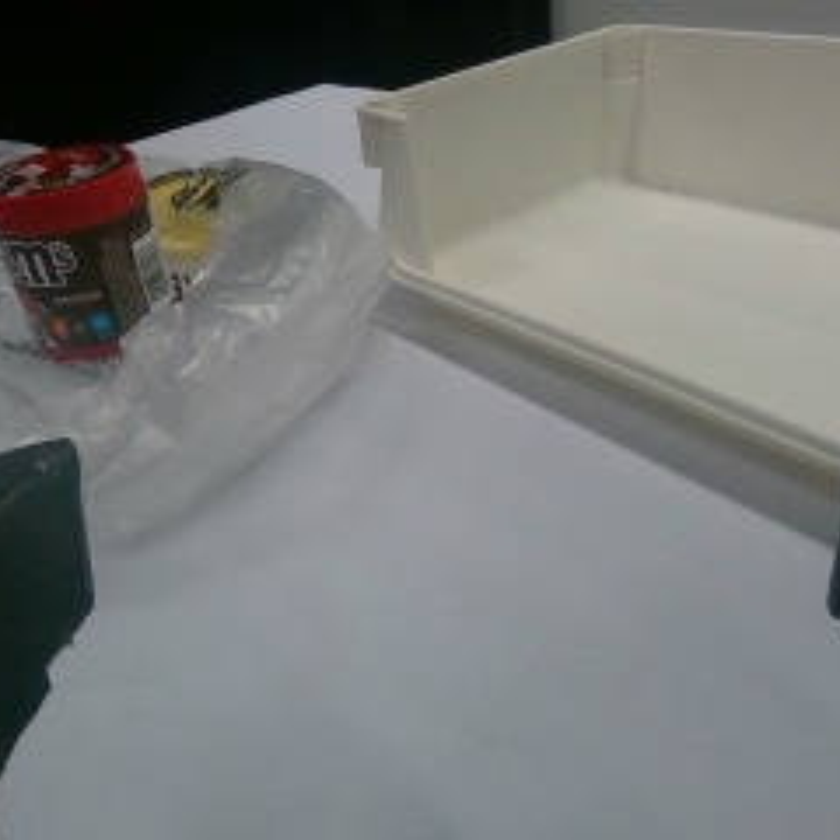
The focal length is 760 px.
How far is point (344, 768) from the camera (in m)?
0.171
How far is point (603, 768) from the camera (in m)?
0.166
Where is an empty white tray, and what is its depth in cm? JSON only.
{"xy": [631, 376], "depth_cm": 24.0}
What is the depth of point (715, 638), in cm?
19.0
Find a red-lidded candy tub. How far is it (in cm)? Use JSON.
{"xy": [71, 246], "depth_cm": 29.9}
